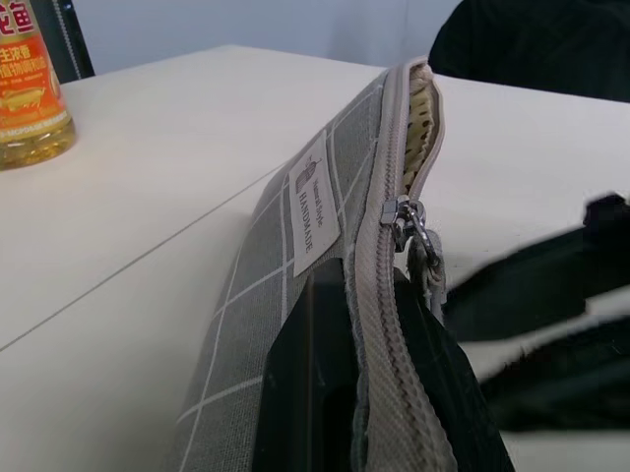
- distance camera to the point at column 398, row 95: 0.122 m
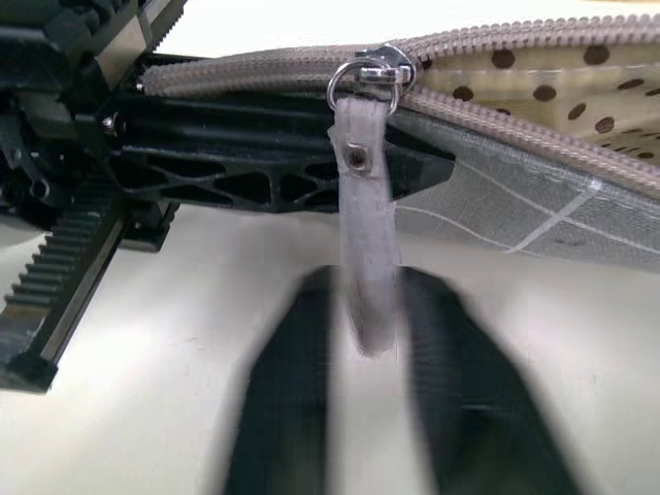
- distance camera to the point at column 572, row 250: 0.112 m
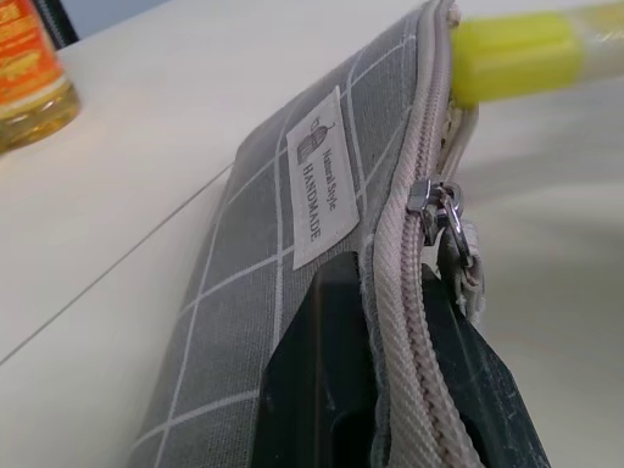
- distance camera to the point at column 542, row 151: 0.231 m
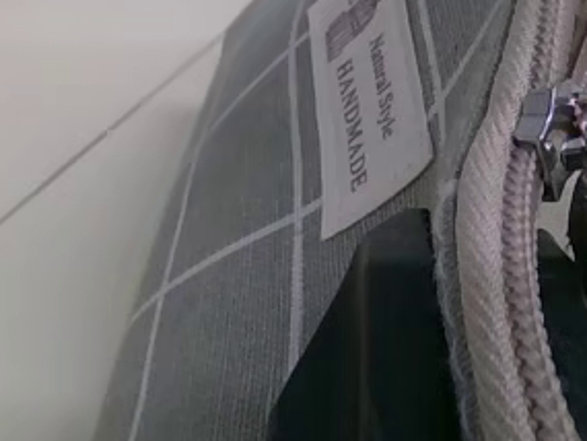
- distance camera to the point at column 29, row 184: 0.250 m
